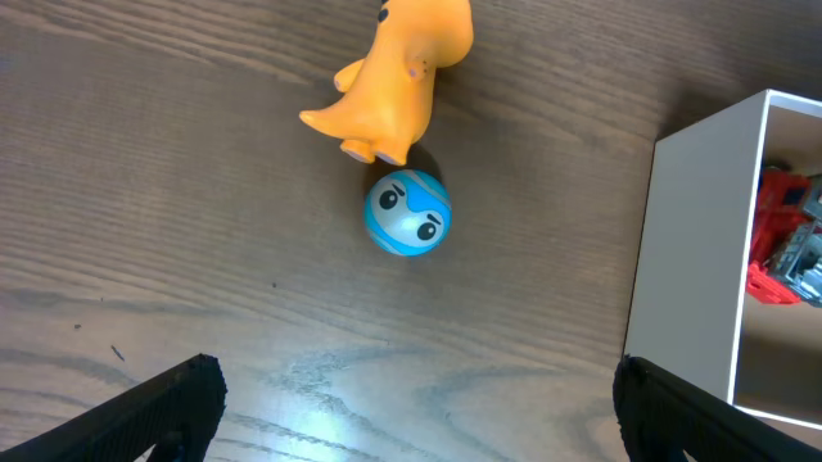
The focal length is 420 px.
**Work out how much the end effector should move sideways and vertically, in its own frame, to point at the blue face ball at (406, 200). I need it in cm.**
0.4 cm to the left and 2.4 cm down

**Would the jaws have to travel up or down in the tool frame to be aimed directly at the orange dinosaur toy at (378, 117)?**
Up

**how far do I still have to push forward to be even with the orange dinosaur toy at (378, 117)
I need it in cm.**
19.9 cm

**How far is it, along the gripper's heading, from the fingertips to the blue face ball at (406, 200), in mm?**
169 mm

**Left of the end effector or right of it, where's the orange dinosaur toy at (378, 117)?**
Left

